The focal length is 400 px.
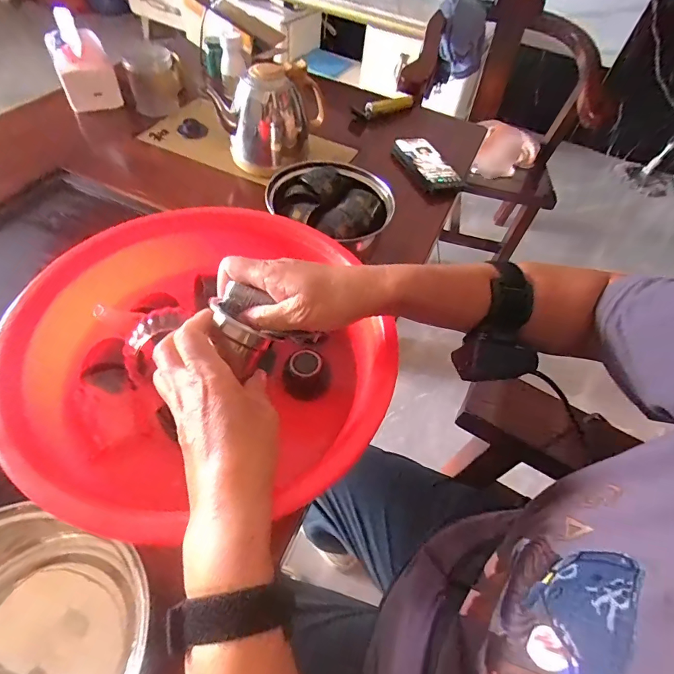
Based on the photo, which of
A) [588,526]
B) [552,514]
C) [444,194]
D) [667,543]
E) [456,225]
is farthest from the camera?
[456,225]

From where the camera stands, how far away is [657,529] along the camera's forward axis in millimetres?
212

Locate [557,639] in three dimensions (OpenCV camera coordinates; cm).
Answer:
(11.4, 15.6, 20.6)

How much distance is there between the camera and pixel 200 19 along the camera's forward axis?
841 millimetres

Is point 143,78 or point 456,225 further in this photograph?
point 456,225

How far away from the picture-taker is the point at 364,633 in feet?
1.57

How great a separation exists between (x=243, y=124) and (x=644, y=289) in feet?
1.93

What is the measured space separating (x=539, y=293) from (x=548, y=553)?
0.631ft

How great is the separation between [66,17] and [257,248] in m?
0.62

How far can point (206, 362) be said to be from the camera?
0.875 ft

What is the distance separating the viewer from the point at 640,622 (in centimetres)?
17.3

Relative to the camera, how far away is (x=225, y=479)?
0.23 metres

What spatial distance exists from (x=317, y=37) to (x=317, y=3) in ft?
1.18

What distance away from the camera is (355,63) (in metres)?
2.26

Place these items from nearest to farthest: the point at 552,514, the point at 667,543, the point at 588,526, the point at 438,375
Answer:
1. the point at 667,543
2. the point at 588,526
3. the point at 552,514
4. the point at 438,375

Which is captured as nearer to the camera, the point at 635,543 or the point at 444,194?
the point at 635,543

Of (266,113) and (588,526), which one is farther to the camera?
(266,113)

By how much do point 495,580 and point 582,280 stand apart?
9.94 inches

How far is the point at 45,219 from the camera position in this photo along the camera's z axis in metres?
0.59

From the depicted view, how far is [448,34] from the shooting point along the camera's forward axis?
1242 millimetres

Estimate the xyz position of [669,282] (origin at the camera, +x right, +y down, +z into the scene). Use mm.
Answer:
(256, -42, 307)

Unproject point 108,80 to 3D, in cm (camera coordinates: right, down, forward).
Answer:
(-40.8, -45.9, 71.4)

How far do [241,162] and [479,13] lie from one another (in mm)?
1111
